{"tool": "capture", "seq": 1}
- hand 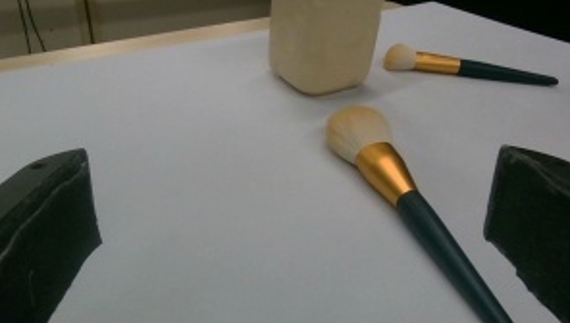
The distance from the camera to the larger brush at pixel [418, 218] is 24.8 centimetres.
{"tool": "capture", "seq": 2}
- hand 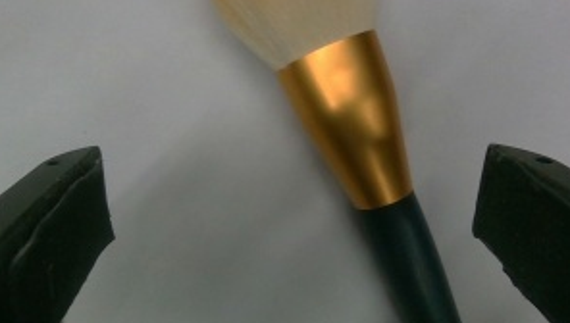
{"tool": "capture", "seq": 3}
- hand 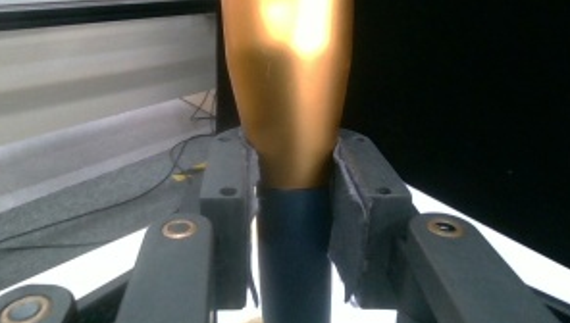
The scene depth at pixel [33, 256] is 120.2 centimetres.
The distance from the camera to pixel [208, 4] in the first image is 167.1 centimetres.
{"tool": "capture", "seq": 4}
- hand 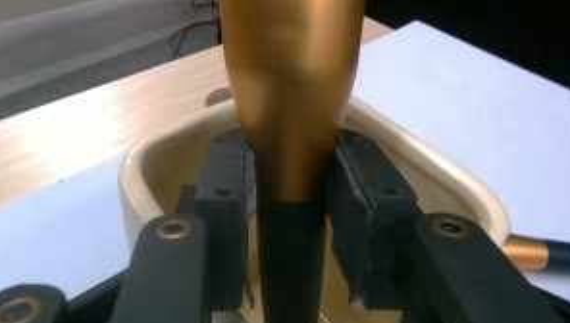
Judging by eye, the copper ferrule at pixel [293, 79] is 7.4 centimetres from the camera.
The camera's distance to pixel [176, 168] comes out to 10.3 centimetres.
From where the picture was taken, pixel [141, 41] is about 162.7 centimetres away.
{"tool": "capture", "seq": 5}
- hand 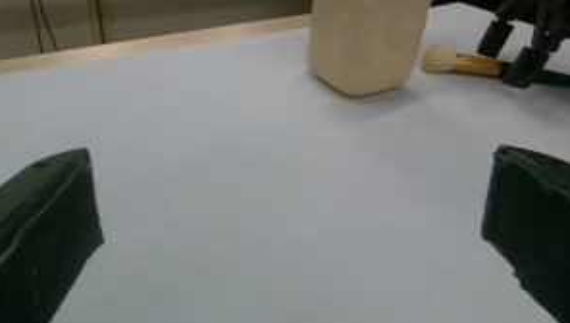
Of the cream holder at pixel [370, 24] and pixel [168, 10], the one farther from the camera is pixel [168, 10].
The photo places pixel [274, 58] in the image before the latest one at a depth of 7.3 centimetres.
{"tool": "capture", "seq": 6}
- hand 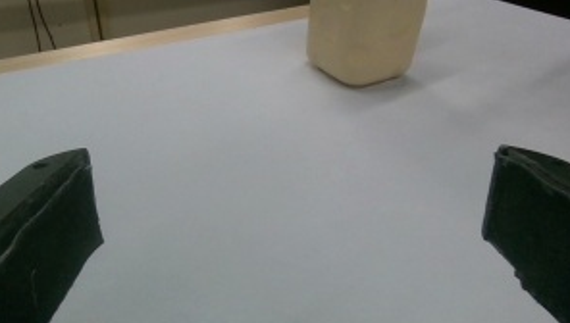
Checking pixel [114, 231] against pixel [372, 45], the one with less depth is pixel [114, 231].
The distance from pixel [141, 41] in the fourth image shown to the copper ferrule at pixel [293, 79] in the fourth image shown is 172.4 centimetres.
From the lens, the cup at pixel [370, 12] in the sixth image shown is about 33.3 centimetres away.
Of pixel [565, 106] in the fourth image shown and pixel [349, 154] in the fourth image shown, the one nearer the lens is pixel [349, 154] in the fourth image shown.
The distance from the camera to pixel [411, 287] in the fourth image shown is 7.1 centimetres.
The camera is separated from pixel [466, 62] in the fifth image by 44.3 centimetres.
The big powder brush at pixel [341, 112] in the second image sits 11.1 centimetres from the camera.
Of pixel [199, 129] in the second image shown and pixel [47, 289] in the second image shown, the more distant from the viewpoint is pixel [199, 129] in the second image shown.
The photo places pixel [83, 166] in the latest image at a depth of 8.4 centimetres.
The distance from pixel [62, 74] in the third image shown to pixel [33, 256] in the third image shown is 57.3 centimetres.
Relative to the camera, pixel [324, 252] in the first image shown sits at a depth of 24.0 centimetres.
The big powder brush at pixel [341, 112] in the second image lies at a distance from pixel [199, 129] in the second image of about 4.5 centimetres.
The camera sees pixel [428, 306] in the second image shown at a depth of 12.2 centimetres.
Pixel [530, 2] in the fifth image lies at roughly 42.1 centimetres from the camera.
